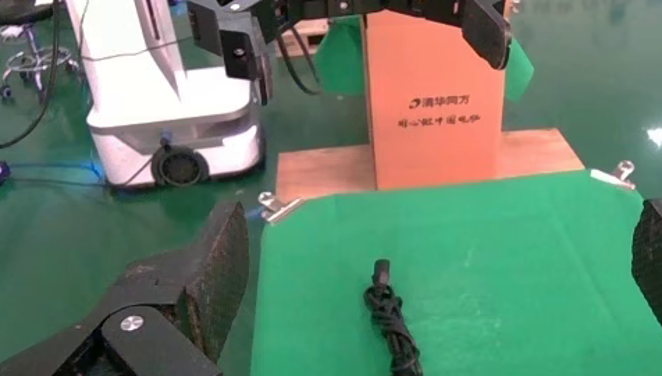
Tell me how far into the scene the surface at <576, 107> sits, measured from the camera. (Unit: meters)
2.37 m
the depth at the surface at <303, 316> (meters)?
0.79 m
How far from the surface at <303, 316> is the surface at <39, 198> (meters)?
2.06 m
What is the distance between the surface at <576, 107> and the surface at <56, 254>, measured point to point (meters)?
2.02 m
I want the depth gap: how far behind the surface at <121, 57> is the surface at <6, 42> (meters)?
1.93 m
Range to the surface at <39, 198> (meters)?
2.53 m
How far do you reckon the surface at <121, 57> is from the surface at <117, 152> (meters)?
0.37 m
